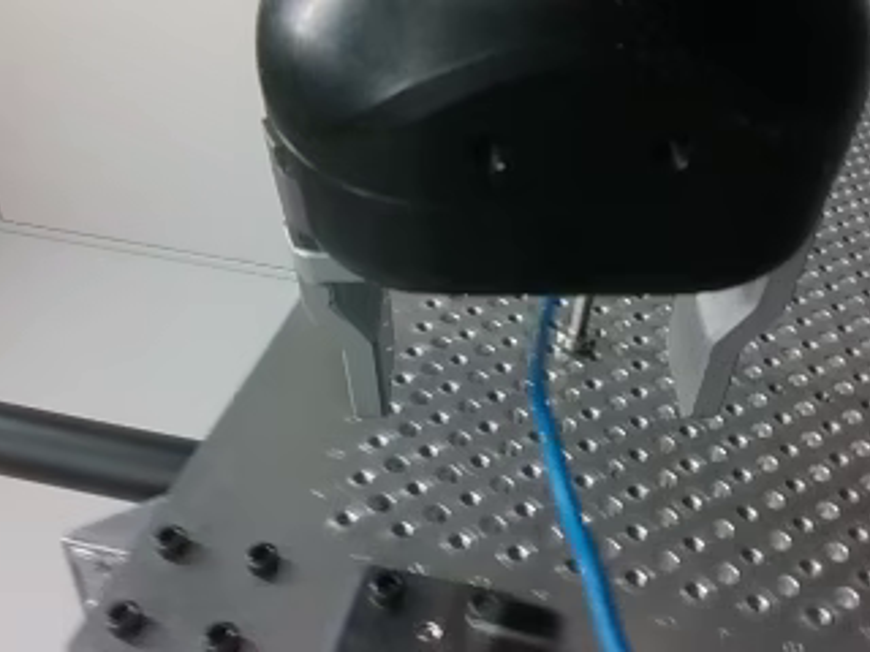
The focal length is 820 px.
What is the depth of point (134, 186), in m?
1.550
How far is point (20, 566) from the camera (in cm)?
108.5
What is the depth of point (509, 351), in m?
0.371
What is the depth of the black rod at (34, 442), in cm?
34.0
